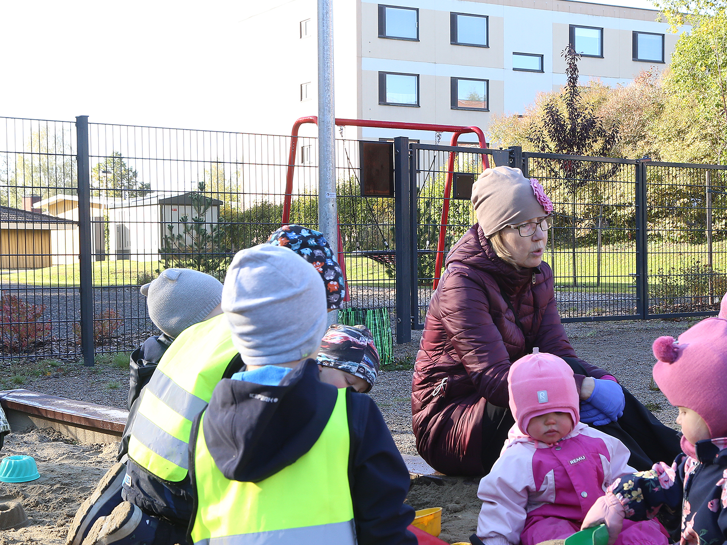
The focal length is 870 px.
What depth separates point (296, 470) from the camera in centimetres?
190

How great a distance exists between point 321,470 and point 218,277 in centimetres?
843

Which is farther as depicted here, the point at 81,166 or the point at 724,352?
the point at 81,166

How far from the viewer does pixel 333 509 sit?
191 cm

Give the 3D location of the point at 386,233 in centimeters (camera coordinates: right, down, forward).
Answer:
(27, -46, 1034)

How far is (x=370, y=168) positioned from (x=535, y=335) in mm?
5878

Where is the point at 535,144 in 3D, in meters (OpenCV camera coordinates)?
(6.09, -4.50, 30.50)

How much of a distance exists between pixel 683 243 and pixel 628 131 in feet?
72.5

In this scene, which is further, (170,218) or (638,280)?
(638,280)

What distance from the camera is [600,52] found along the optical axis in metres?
44.4

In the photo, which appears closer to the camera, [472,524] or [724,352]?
[724,352]

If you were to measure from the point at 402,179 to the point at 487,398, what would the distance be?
649 centimetres

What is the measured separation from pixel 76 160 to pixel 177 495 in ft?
22.4

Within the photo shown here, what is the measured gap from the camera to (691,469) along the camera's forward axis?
236 cm

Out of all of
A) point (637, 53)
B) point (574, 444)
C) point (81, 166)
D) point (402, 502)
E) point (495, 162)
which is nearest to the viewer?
point (402, 502)

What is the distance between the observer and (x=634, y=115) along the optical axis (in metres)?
34.7

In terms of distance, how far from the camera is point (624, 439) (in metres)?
3.57

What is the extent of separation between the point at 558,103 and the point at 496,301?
26.9m

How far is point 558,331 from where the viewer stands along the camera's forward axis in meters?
4.42

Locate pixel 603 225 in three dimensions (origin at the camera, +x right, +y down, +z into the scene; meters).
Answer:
(3.54, -0.70, 12.67)

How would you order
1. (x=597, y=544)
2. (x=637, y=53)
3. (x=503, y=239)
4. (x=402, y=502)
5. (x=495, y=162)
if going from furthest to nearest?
(x=637, y=53)
(x=495, y=162)
(x=503, y=239)
(x=597, y=544)
(x=402, y=502)

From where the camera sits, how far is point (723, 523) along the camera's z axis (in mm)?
2137

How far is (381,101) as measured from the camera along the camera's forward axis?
4034 cm
